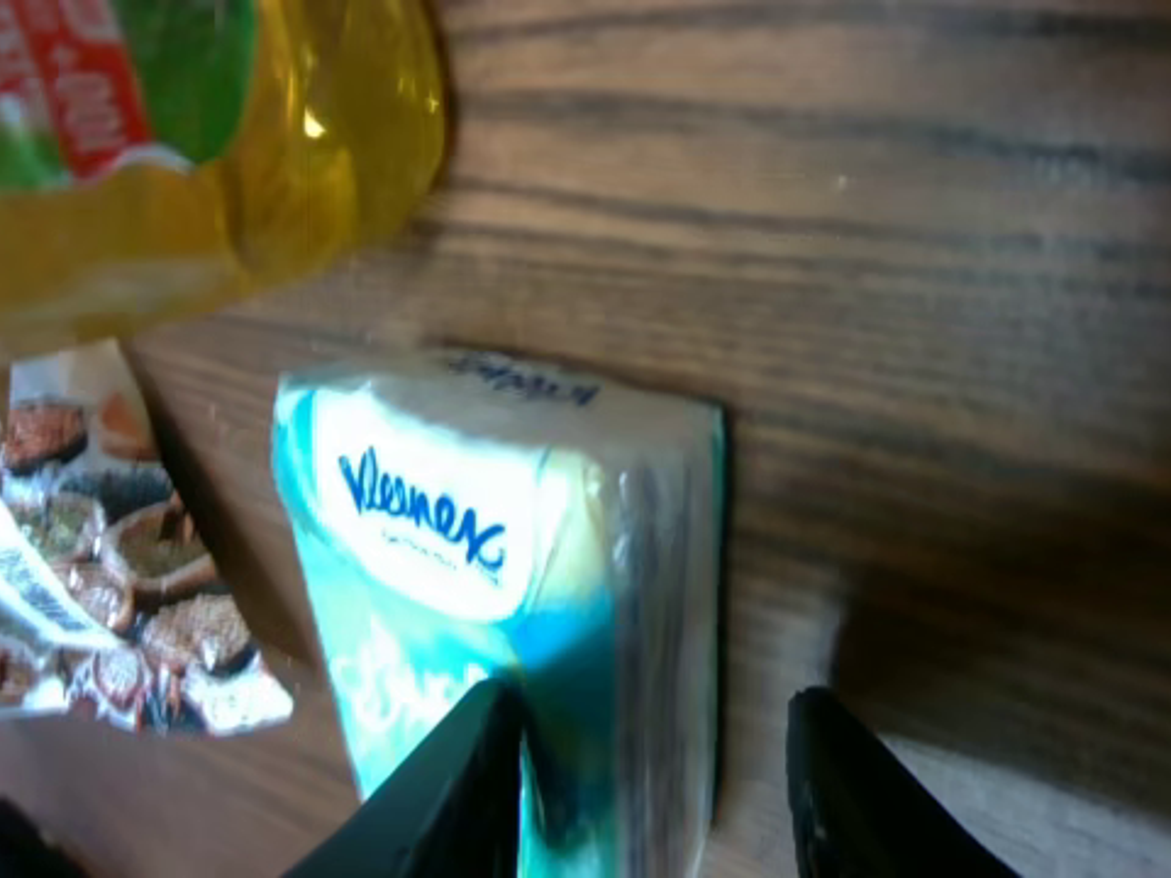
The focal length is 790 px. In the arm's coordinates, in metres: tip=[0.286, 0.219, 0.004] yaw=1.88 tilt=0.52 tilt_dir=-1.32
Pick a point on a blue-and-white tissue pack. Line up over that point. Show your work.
Blue-and-white tissue pack: at (501, 484)
Where the gripper would land: (674, 725)
Error right in the image: about -0.016 m
Error up in the image: about 0.032 m
Image right, in the arm's axes = (cos(yaw), sin(yaw)) = (cos(1.88), sin(1.88)) = (-0.304, 0.953)
Image up, in the arm's axes = (-sin(yaw), cos(yaw)) = (-0.953, -0.304)
Move = error right * image right + error up * image up = -0.016 * (-0.304, 0.953) + 0.032 * (-0.953, -0.304) = (-0.026, -0.025) m
Target = tip + move = (0.286, 0.219) + (-0.026, -0.025) = (0.260, 0.194) m
Length of the move = sqrt((-0.026)^2 + (-0.025)^2) = 0.036 m
Already lined up (within 0.02 m)? 0.036 >= 0.02, so no
